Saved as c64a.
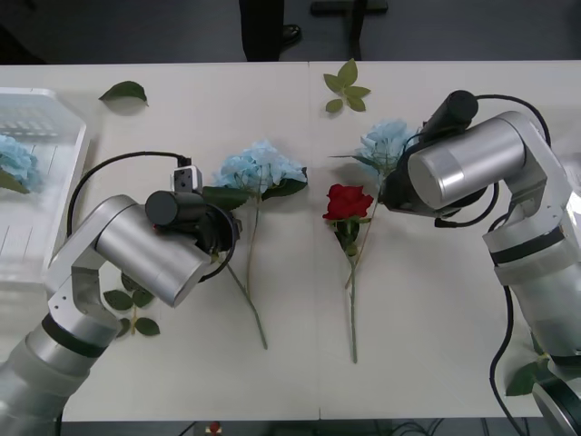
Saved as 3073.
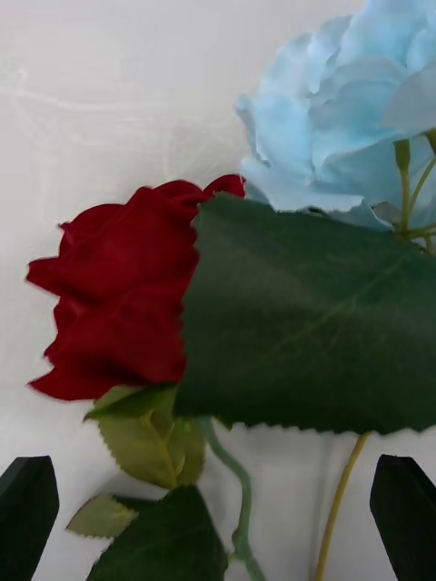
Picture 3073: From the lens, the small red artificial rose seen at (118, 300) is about 87 millimeters away.
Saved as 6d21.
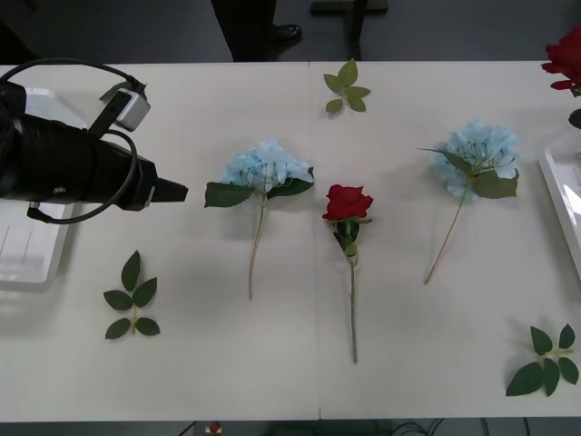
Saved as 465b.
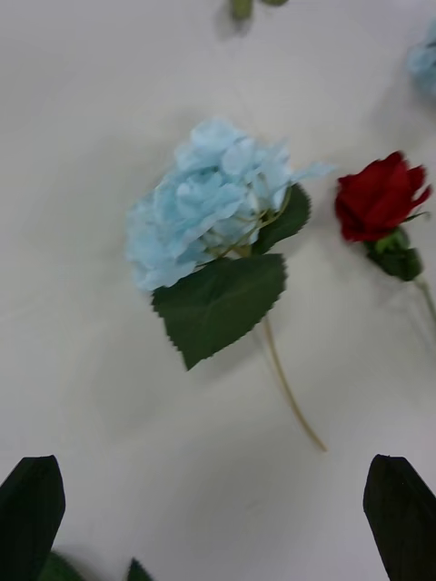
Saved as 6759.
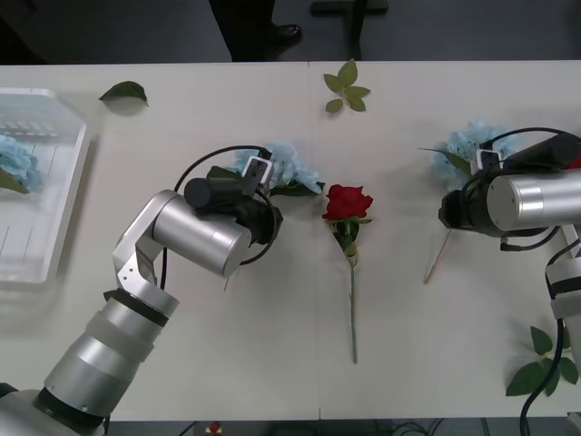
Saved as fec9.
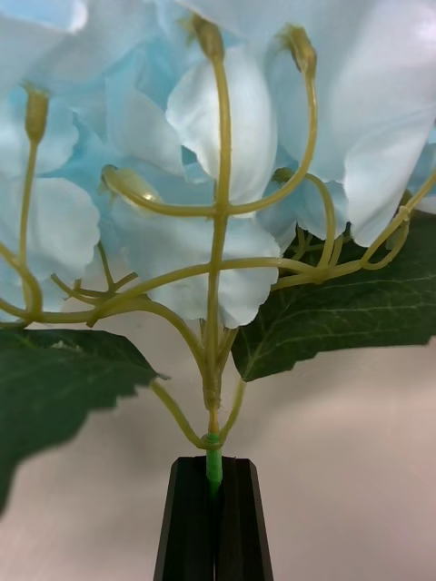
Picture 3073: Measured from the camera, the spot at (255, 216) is 84 millimeters away.
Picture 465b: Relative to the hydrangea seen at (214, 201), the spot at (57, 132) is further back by 54 millimeters.
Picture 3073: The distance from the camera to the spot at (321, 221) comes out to 88 millimeters.
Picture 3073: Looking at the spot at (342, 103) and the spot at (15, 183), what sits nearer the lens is the spot at (342, 103).
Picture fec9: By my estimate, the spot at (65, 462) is 120 millimeters from the camera.
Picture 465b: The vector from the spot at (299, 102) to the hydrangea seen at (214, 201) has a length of 216 millimeters.
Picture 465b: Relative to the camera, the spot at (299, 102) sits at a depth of 369 millimeters.
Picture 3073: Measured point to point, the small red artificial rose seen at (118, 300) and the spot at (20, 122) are 117 millimeters apart.
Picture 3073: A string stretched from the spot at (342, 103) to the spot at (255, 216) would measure 44 millimeters.
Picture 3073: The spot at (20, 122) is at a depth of 152 millimeters.
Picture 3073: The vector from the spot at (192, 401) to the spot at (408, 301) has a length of 52 millimeters.
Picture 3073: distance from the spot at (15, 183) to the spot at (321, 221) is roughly 132 millimeters
